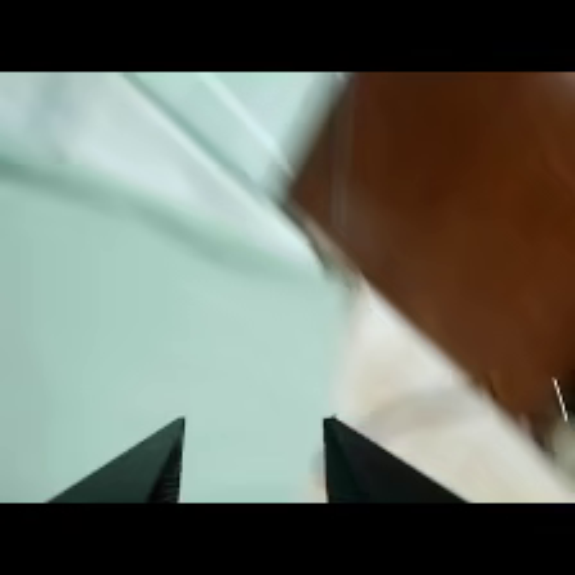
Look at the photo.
Do you think point (x=191, y=260) or point (x=301, y=432) is closer to the camera? point (x=191, y=260)
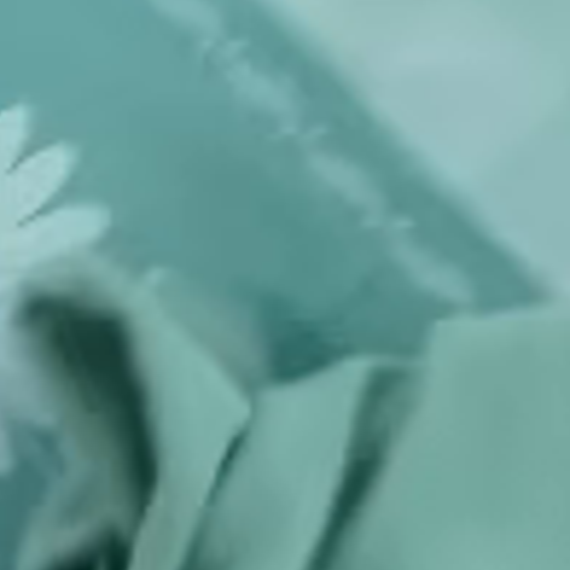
Do you think point (x=189, y=398) or point (x=346, y=177) is closer to the camera? point (x=189, y=398)
